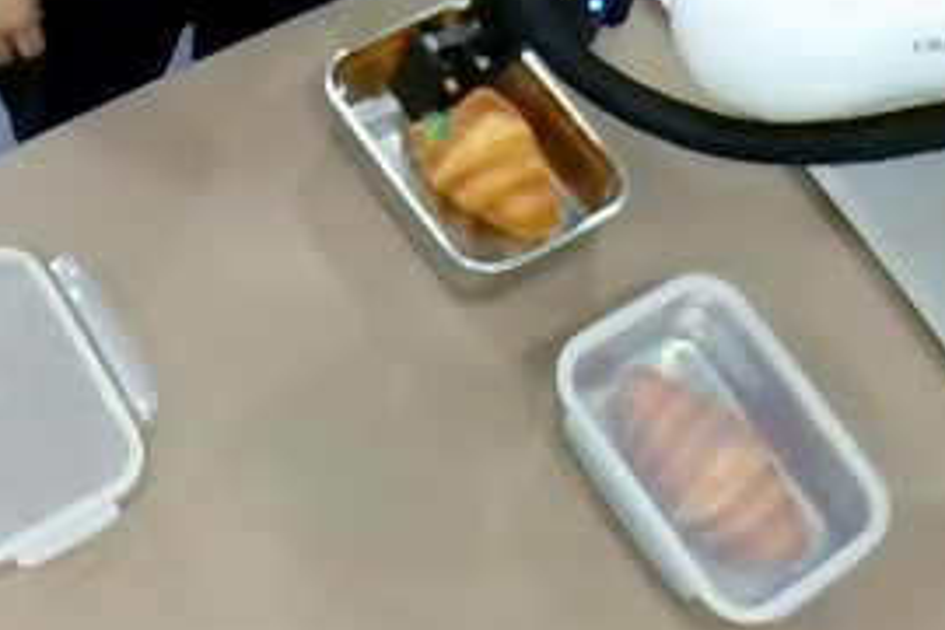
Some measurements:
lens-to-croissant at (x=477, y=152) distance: 732 mm.
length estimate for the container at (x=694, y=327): 198 mm.
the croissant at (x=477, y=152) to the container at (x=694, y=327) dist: 168 mm.
